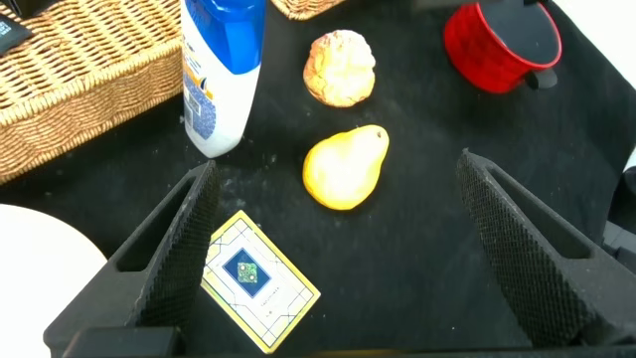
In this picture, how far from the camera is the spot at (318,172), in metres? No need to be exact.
0.28 m
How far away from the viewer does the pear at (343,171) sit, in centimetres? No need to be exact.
27 cm
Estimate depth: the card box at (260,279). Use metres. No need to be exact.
0.25 m
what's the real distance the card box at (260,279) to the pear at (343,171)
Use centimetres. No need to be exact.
11 cm
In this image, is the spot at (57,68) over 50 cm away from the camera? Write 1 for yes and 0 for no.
0
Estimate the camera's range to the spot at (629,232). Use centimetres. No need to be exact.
48 cm
